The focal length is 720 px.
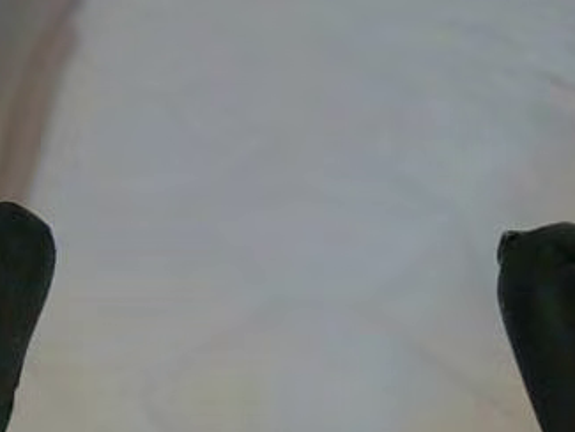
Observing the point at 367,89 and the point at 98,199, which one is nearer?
the point at 98,199

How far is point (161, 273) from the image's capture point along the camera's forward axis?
0.34 meters

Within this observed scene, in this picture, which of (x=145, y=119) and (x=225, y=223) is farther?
(x=145, y=119)

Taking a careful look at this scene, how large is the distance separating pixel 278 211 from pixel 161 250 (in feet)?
0.21

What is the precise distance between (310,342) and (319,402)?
31 millimetres

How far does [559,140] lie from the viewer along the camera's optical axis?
1.419 ft

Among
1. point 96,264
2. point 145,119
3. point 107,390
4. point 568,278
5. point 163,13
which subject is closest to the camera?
point 568,278

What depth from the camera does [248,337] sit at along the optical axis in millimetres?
314

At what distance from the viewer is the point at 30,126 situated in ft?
1.42

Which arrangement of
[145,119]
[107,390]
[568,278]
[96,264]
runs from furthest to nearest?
[145,119] → [96,264] → [107,390] → [568,278]

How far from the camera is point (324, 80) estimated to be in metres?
0.48

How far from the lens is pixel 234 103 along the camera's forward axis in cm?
45.9

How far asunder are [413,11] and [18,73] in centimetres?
29.9

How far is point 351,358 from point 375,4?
351 mm

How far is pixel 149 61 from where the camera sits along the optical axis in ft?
1.64

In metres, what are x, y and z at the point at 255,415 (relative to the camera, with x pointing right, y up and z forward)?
(-0.013, -0.078, 0.285)

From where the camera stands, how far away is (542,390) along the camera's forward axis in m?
0.09

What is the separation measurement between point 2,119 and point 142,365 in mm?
198

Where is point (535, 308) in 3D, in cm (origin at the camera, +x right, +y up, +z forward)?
(3.1, -1.2, 9.3)

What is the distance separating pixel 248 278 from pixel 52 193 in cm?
12.8

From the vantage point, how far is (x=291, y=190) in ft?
1.29

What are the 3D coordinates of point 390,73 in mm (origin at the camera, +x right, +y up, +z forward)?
(68, 95, 489)

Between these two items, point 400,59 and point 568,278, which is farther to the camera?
point 400,59
